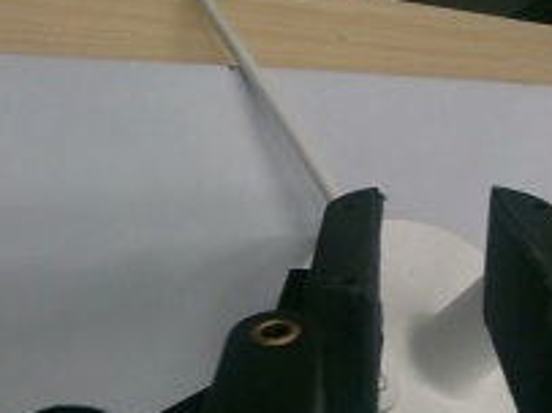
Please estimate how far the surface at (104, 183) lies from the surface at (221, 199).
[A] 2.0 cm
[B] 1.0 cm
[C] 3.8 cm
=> [C]
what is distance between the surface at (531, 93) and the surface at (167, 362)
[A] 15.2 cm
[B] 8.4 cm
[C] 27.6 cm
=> [C]
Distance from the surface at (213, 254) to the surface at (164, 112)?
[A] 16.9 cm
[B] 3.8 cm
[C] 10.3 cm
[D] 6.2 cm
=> [D]
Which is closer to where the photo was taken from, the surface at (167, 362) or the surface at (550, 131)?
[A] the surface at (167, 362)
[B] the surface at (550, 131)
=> [A]
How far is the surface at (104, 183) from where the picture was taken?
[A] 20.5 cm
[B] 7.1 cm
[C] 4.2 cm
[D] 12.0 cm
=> [A]
